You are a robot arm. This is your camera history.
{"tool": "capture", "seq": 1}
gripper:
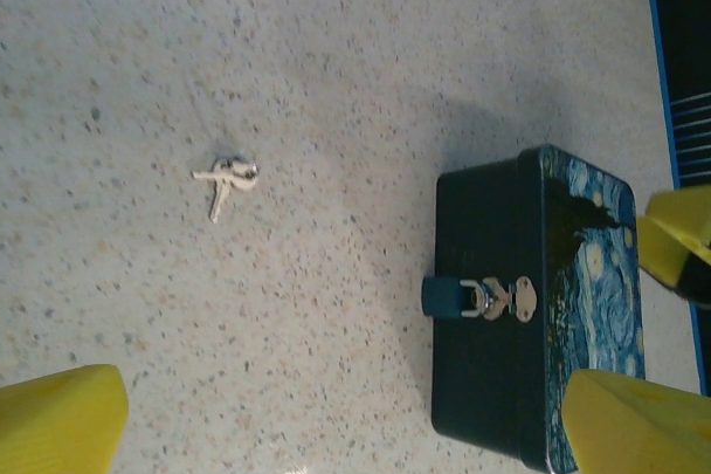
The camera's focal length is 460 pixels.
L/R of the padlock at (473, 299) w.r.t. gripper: Right
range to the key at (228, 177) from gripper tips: 5.5 in
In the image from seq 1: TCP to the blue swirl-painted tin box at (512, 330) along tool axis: 4.9 in
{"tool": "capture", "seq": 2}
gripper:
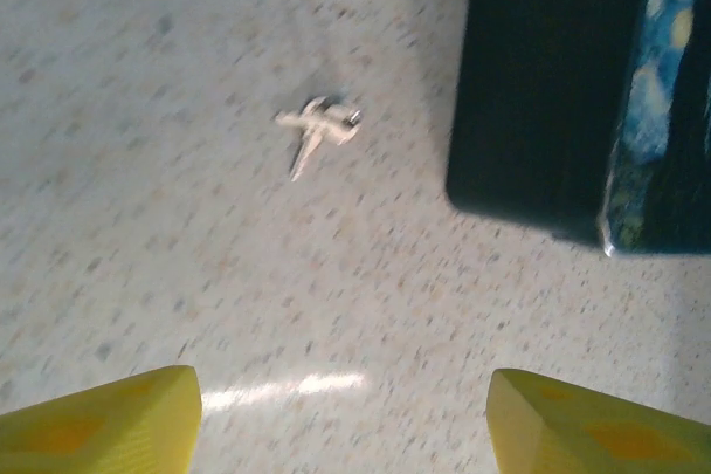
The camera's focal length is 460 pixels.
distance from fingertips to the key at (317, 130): 3.9 in
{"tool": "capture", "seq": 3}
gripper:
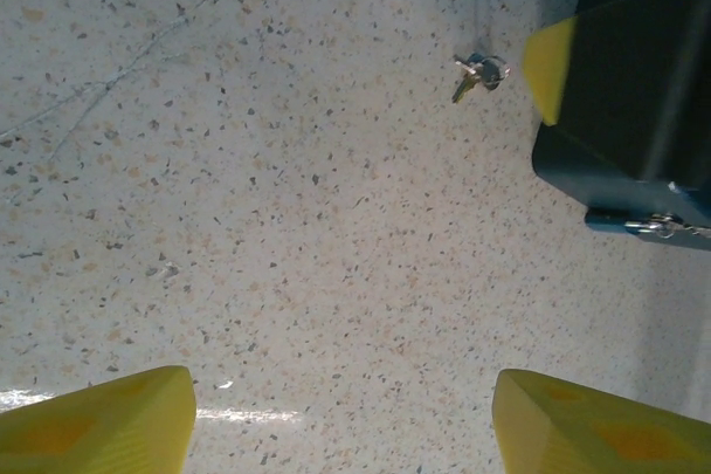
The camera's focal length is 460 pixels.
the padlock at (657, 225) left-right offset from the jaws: Right 7.5 in
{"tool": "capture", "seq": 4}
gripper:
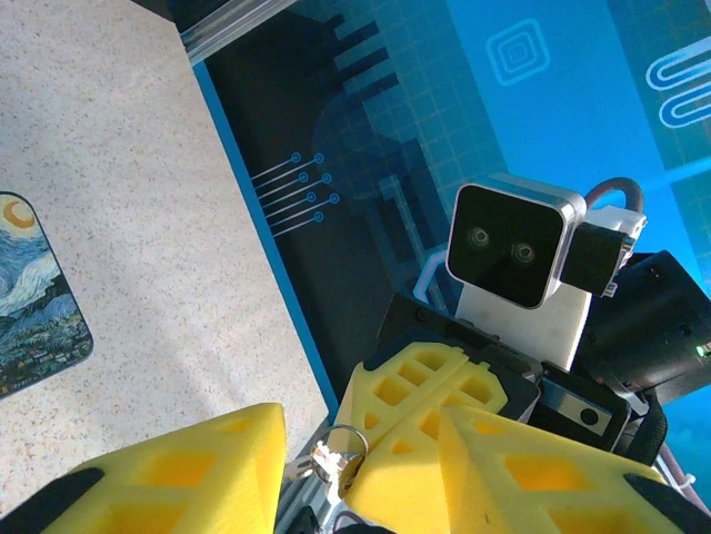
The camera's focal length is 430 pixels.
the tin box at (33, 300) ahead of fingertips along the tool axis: 6.9 in
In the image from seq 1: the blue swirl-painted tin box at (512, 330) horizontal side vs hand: Right
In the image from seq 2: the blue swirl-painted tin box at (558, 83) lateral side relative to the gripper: Right
